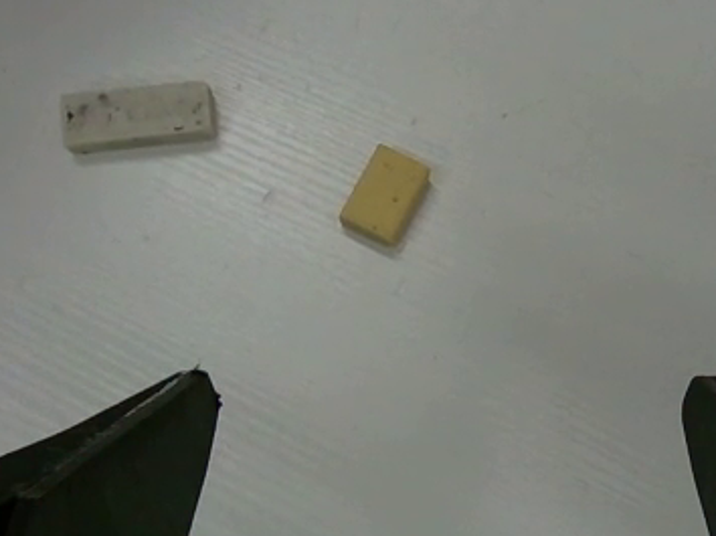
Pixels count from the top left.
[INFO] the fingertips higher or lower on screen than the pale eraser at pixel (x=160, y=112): lower
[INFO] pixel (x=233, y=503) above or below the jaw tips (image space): below
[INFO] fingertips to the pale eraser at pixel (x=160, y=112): 195 mm
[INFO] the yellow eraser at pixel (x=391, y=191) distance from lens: 292 mm
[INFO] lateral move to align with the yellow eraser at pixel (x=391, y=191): 20 mm to the left
